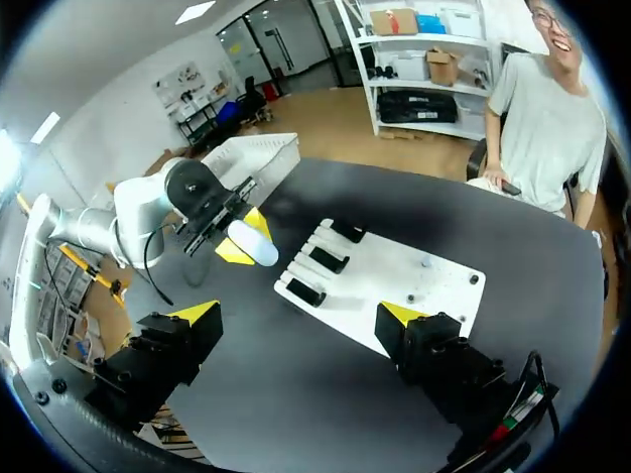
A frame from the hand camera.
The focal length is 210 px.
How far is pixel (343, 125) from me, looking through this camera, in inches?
86.4
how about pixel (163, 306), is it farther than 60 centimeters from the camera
no
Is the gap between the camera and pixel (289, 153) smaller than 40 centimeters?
no
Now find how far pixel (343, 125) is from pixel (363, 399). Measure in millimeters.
2488
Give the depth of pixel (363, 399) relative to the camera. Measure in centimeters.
20.5
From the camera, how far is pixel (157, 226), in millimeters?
293
